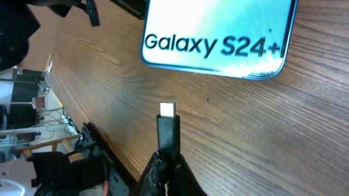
please estimate depth for the slim lit light-blue smartphone near (218,37)
(1) 9 cm
(2) 12 cm
Answer: 1
What's the z-distance of the spot at pixel (323,184) from the camera?
(1) 9 cm
(2) 19 cm
Answer: 2
Could you work out the distance between the spot at pixel (298,152) and the spot at pixel (121,63)?
(1) 62 cm
(2) 23 cm
(3) 38 cm
Answer: 3
Give me the range from the camera to the spot at pixel (298,152).
(1) 101 cm
(2) 35 cm
(3) 59 cm
(4) 20 cm
Answer: 4
Which is the more faraway one, the spot at pixel (121,63) or the spot at pixel (334,132)?
(1) the spot at pixel (121,63)
(2) the spot at pixel (334,132)
Answer: 1
Find the distance between the spot at pixel (312,141) and the slim lit light-blue smartphone near (218,37).
(1) 13 cm
(2) 28 cm
(3) 19 cm
Answer: 3
